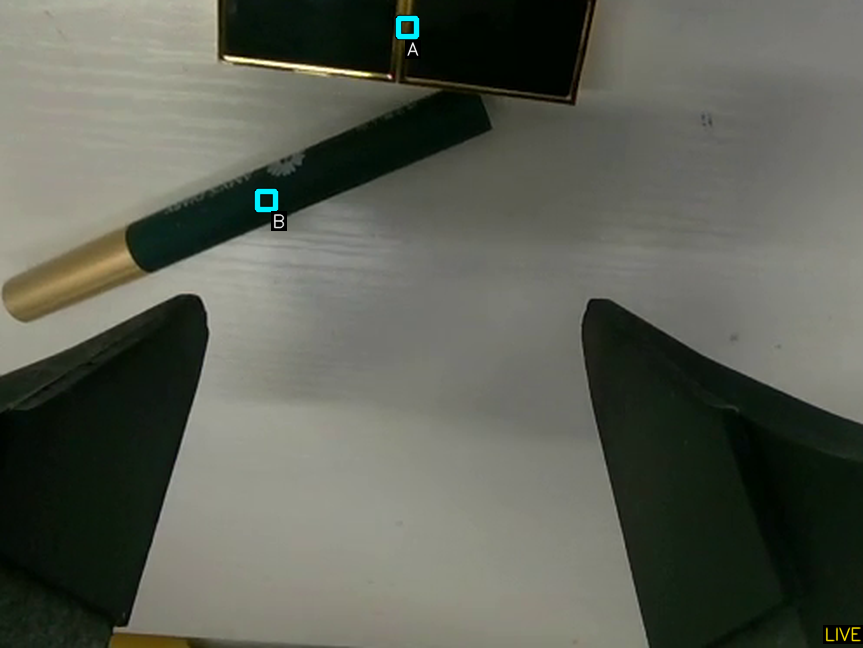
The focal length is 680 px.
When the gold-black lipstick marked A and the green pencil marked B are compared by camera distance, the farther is the green pencil.
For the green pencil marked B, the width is 13 mm.
